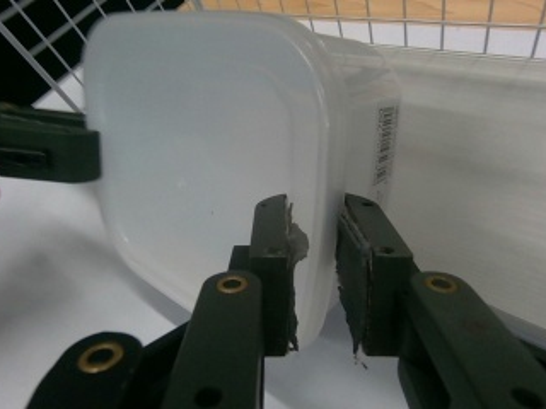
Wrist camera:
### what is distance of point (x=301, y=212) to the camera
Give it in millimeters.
About 98 mm.

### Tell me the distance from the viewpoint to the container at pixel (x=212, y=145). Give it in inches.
5.2 in.

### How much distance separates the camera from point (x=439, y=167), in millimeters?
184 mm.

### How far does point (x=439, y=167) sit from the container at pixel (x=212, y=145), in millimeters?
Somewhere around 117 mm.

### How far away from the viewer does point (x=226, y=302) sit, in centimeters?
Around 6.5 cm.

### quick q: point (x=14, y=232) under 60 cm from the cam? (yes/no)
Yes

